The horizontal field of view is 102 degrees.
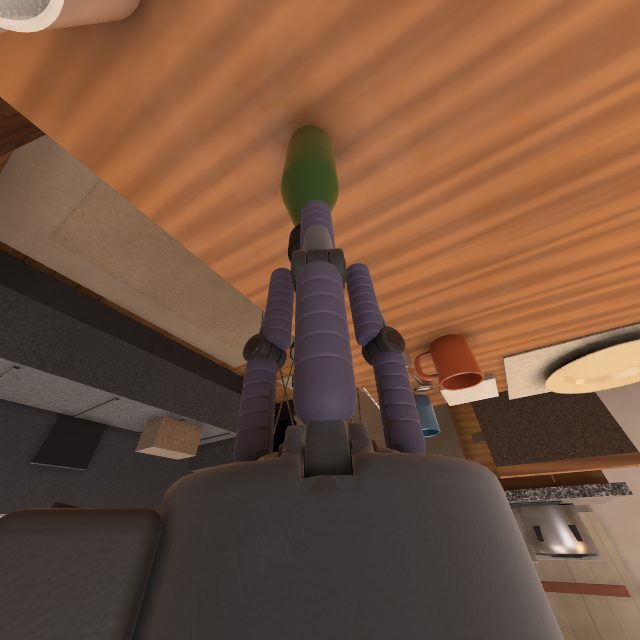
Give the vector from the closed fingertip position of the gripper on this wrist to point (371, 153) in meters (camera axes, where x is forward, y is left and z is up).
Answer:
(0.128, -0.052, 0.143)

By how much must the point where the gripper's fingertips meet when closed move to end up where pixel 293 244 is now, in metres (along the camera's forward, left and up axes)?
(0.012, 0.014, 0.017)

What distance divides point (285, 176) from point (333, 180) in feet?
0.116

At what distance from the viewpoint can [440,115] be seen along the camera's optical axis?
0.236 meters

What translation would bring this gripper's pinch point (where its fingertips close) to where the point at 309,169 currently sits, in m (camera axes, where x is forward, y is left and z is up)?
(0.048, 0.007, 0.080)

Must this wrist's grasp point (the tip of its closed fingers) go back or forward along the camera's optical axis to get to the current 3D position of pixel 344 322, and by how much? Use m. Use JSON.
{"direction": "back", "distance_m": 0.067}

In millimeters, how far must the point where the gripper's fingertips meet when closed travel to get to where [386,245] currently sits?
242

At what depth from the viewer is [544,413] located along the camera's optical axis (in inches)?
44.01

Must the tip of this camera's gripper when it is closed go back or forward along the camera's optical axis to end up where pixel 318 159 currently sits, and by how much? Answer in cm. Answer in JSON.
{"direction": "forward", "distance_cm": 5.5}

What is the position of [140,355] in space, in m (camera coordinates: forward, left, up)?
(1.481, 1.036, -0.205)

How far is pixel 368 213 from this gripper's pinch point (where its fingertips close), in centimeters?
21.3

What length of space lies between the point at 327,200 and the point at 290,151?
71mm

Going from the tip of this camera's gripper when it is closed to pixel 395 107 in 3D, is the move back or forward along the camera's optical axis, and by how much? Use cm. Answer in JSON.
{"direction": "forward", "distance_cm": 10.0}

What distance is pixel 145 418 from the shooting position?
5.214 feet

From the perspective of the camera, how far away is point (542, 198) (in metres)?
0.297

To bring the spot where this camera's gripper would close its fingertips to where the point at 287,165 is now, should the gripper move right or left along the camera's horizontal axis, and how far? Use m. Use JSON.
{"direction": "left", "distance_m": 0.024}

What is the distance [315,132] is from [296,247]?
0.147 metres

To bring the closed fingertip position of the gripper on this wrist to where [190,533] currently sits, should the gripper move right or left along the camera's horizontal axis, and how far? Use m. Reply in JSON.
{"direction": "left", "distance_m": 0.020}

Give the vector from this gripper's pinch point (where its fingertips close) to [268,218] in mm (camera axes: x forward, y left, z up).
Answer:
(180, 62, 98)

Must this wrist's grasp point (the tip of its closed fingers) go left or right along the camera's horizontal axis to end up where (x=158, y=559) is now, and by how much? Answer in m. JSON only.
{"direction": "left", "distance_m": 0.026}
